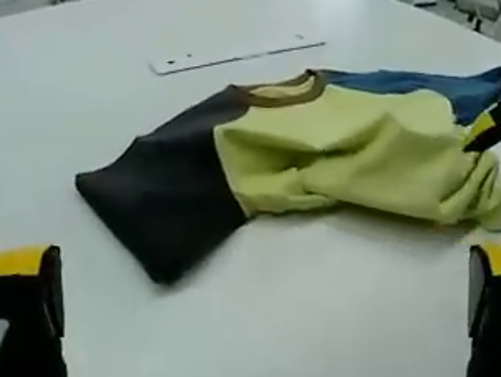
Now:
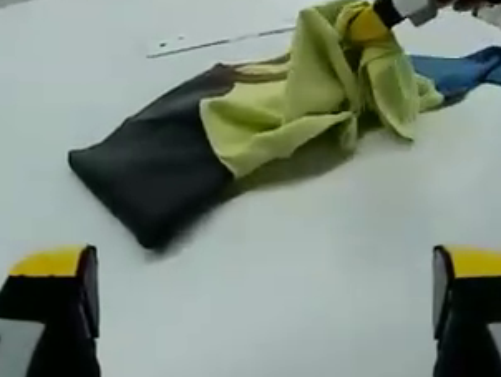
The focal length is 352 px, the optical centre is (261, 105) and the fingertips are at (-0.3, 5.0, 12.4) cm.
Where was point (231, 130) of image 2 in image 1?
[246, 158]
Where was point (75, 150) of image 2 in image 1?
[82, 173]
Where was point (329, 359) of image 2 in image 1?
out of view
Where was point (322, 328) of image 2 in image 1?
[339, 357]
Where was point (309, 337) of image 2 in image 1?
[326, 368]
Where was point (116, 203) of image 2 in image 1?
[126, 231]
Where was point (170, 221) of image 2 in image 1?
[181, 254]
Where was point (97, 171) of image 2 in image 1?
[105, 197]
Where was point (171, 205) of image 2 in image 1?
[183, 235]
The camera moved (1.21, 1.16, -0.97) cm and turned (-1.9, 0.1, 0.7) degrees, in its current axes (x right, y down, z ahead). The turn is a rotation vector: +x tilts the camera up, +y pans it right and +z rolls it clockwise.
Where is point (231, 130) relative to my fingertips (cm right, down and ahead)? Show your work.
Same point in image 1: (246, 158)
Lens distortion: small
Without the rotation = (246, 158) rotated by (1.9, -0.1, -0.7) degrees = (246, 146)
Parallax in y = 146 - 130 = 16 px
Pixels from centre = 146 - 105 = 41 px
Depth = (focal length · move down - pixels from centre · move ahead) / parallax = (352 · 1.16 - 41 · (-0.97)) / 16 = (408.32 - (-39.77)) / 16 = 448.09 / 16 = 28.0 cm
Right of the camera = (x - centre x) · depth / focal length = (231 - 261) · 28.0 / 352 = -2.4 cm
Down from the camera = (y - centre y) · depth / focal length = (130 - 105) · 28.0 / 352 = 2.0 cm
Offset = (right, down, depth) - fingertips = (-2.4, 2.0, 28.0) - (-0.3, 5.0, 12.4) = (-2.1, -3.0, 15.6) cm
If I closed now, would that point be between the fingertips? no
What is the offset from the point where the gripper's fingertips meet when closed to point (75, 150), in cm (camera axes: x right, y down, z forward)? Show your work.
Same point in image 1: (82, 173)
Lens distortion: too large to triangulate
Estimated depth ≈ 27.9 cm
Right of the camera ≈ -16.5 cm
Down from the camera ≈ 4.0 cm
Offset = (right, down, depth) - fingertips = (-16.5, 4.0, 27.9) - (-0.3, 5.0, 12.4) = (-16.2, -1.0, 15.5) cm
If I closed now, would that point be between the fingertips? no
